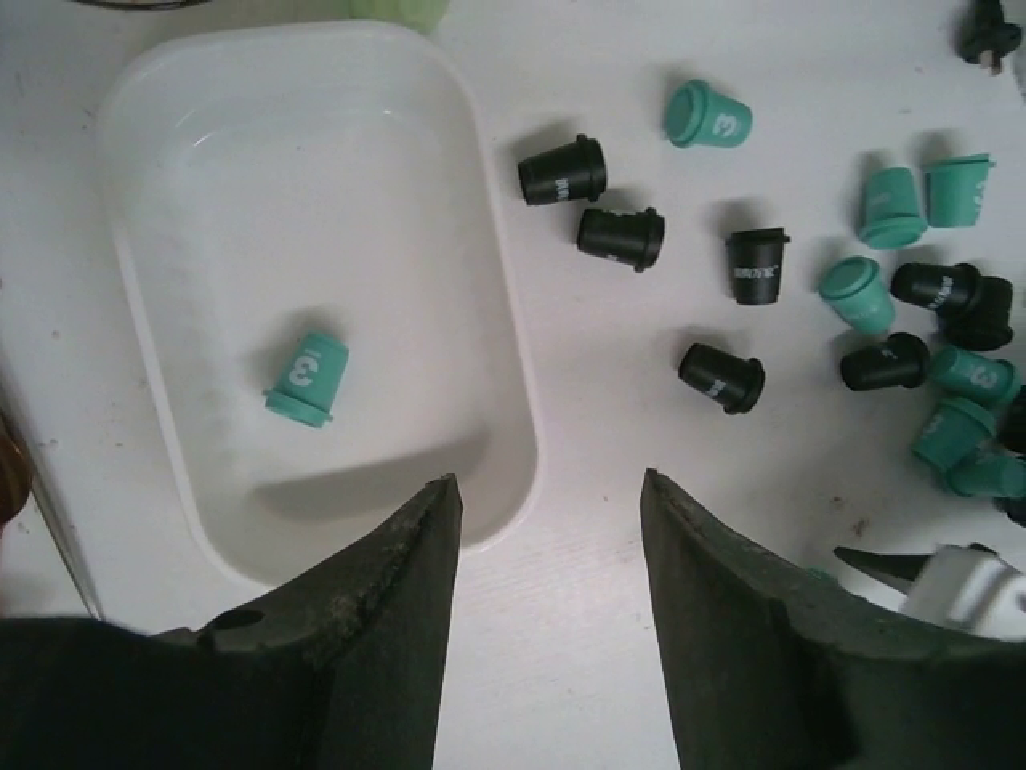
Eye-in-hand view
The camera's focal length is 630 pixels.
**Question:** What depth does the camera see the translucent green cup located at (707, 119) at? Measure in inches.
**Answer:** 13.4 in.

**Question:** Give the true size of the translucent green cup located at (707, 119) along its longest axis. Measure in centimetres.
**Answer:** 4.7 cm.

